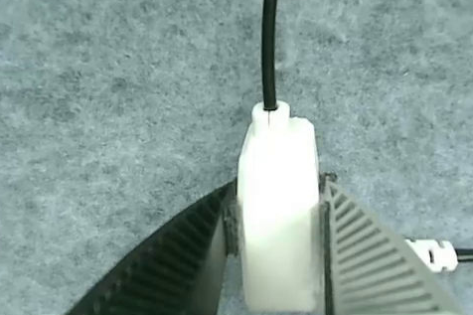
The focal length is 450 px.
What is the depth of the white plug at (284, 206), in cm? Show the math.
Physical size ≈ 2.0 cm
Endpoints: (240, 208), (317, 206)
Size in pixels = √((317 − 240)² + (208 − 206)²) = 77 px
Distance from the camera = focal length × physical size / size in pixels = 450 × 2.0 / 77 = 11.7 cm
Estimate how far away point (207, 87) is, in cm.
12.5
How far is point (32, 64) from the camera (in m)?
0.125
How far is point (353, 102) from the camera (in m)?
0.124
